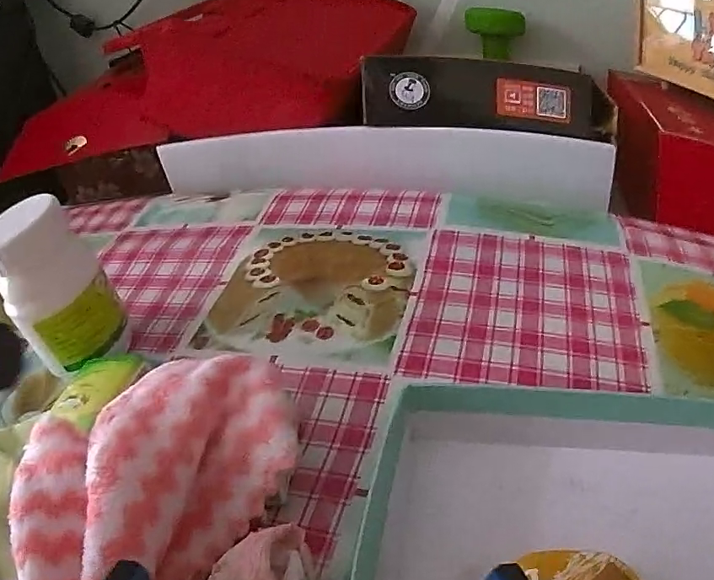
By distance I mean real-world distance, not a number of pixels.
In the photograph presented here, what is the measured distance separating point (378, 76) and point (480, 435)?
11.80 inches

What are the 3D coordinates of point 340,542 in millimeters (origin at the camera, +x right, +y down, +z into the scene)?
(-5, 91, 172)

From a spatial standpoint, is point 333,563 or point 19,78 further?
point 19,78

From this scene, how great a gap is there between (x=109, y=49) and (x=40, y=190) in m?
0.29

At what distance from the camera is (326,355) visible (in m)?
0.25

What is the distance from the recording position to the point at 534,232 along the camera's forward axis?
31.6 centimetres

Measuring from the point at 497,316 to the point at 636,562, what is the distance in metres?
0.14

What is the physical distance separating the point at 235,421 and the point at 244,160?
33.0 cm

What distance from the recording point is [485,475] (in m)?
0.18

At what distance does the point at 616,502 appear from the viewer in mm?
168

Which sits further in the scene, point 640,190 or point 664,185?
point 640,190

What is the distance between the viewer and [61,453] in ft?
0.52

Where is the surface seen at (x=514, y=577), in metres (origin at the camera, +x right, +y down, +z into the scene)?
(0.034, 0.057, 0.092)

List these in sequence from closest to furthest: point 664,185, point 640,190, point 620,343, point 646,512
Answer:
point 646,512 < point 620,343 < point 664,185 < point 640,190

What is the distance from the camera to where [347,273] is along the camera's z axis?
305 mm

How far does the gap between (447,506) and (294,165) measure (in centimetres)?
33.7

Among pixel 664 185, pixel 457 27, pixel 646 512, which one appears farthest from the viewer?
pixel 457 27

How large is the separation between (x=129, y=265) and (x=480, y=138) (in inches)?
10.94

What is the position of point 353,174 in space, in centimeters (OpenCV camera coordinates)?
(-0.2, -9.8, 42.9)

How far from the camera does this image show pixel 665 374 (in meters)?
0.22

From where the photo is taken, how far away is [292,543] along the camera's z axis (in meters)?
0.15

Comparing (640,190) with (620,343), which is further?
(640,190)

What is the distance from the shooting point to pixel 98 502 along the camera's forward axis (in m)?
0.13
